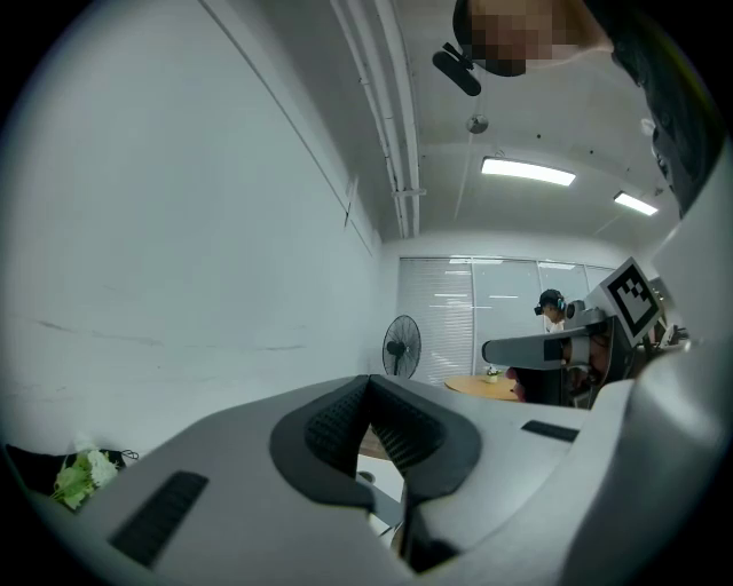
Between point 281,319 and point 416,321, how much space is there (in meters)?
1.908

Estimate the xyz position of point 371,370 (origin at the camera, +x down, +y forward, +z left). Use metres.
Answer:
(1.011, 2.218, -0.068)

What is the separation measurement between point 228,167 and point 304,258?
1.775 ft

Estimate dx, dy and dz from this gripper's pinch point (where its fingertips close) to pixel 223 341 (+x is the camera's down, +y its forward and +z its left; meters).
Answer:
(0.101, 0.358, 0.479)

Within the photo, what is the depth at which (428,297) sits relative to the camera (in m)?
2.330

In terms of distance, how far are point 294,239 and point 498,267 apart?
8.644 ft

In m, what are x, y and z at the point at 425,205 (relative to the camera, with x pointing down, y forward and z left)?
(-1.518, 2.653, -0.993)

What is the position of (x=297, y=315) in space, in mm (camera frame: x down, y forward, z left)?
(103, 844, 353)

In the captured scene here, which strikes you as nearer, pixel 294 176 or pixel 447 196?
pixel 294 176

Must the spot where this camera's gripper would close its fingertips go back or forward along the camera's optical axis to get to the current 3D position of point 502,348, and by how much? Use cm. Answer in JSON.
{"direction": "forward", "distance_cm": 2.9}

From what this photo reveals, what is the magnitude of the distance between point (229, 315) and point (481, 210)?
3.353 metres

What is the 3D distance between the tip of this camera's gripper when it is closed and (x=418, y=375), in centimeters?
236.1

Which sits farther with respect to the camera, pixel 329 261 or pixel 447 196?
pixel 447 196

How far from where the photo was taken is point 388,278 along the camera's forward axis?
98.41 inches

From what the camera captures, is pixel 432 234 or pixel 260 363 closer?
pixel 260 363

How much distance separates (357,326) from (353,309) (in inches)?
9.35

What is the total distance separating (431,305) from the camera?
2300 millimetres

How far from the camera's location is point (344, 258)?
4.476 ft

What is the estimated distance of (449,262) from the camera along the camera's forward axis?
2.354 m

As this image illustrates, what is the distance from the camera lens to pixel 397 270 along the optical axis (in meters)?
2.509

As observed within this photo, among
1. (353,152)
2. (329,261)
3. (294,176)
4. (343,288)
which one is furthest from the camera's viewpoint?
(353,152)

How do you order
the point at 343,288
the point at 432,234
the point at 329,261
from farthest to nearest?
the point at 432,234, the point at 343,288, the point at 329,261

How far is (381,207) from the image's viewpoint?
8.870 ft

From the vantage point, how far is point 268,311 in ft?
2.177

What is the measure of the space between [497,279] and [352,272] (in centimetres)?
206.7

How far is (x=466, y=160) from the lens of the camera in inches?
54.66

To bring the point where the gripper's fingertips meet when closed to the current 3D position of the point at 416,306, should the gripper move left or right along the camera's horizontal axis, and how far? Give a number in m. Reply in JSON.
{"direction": "right", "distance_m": 0.681}
